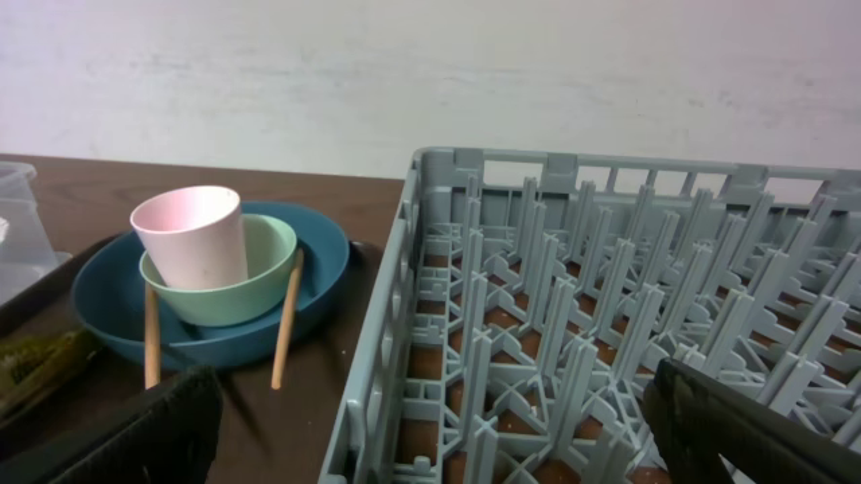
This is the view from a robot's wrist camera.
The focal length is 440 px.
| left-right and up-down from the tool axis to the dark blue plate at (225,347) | left 5 inches / down 4 inches |
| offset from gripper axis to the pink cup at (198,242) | left 6 inches / down 2 inches |
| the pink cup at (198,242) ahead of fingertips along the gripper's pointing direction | 8 inches |
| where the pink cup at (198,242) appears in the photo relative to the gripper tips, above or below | above |
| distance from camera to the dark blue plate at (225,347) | 11 inches |
